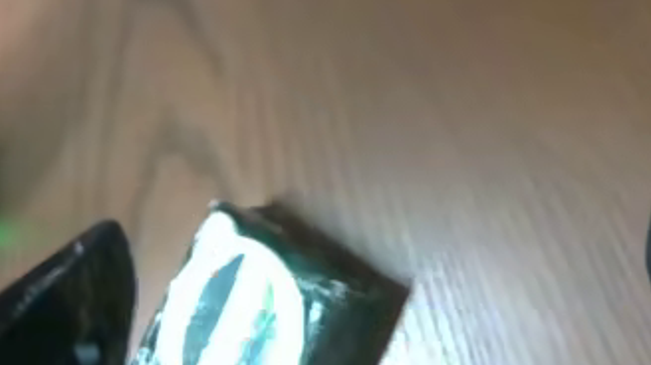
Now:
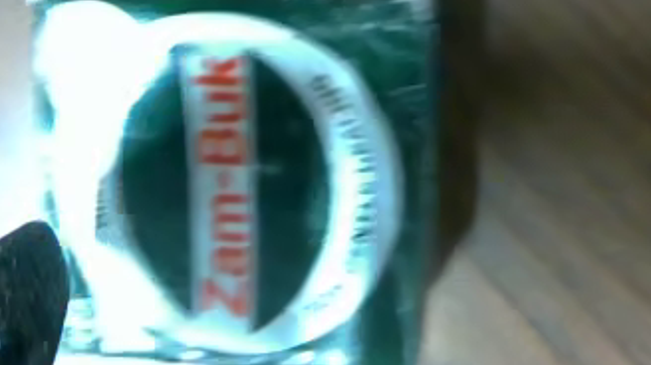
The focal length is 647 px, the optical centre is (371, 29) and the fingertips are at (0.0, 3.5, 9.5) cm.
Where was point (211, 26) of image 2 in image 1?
[259, 252]
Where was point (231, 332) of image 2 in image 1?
out of view
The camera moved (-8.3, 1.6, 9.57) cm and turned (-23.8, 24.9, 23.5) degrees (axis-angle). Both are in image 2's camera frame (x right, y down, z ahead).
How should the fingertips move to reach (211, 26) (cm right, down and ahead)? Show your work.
In image 1: (259, 252)
Lens distortion: small
Without the rotation = (259, 252) rotated by (23.8, -24.9, -23.5) degrees = (8, 80)
Disparity in x = 8 - 211 = -203 px
Pixels from centre = 8 - 371 = -363 px
Depth = (focal length · move right - pixels from centre · move ahead) / disparity = (647 · (-8.3) - (-363) · 9.57) / (-203) = (-5370.1 - (-3473.91)) / (-203) = -1896.19 / (-203) = 9.3 cm
Right of the camera = (x - centre x) · depth / focal length = (211 - 371) · 9.3 / 647 = -2.3 cm
Down from the camera = (y - centre y) · depth / focal length = (26 - 29) · 9.3 / 647 = 0.0 cm
Offset = (right, down, depth) - fingertips = (-2.3, 0.0, 9.3) - (0.0, 3.5, 9.5) = (-2.3, -3.5, -0.2) cm
Would the fingertips close on that exact spot? no
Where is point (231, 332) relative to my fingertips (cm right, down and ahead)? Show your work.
In image 1: out of view, so can't triangulate
Depth by eye ≈ 10.2 cm
Right of the camera = (x - centre x) · depth / focal length = (231 - 371) · 10.2 / 647 = -2.2 cm
Down from the camera = (y - centre y) · depth / focal length = (332 - 29) · 10.2 / 647 = 4.8 cm
Offset = (right, down, depth) - fingertips = (-2.2, 4.8, 10.2) - (0.0, 3.5, 9.5) = (-2.2, 1.3, 0.7) cm
Would the fingertips close on that exact spot? maybe
